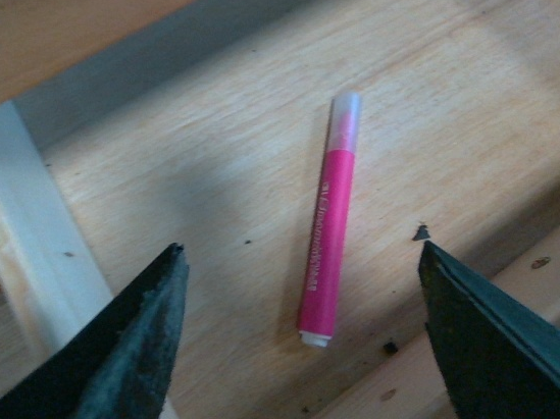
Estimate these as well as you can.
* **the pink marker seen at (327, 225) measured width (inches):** 0.7
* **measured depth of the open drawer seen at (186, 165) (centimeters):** 22.5
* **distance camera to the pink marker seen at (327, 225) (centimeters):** 20.5
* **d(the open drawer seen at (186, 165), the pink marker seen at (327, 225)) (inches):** 3.3
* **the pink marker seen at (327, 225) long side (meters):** 0.136
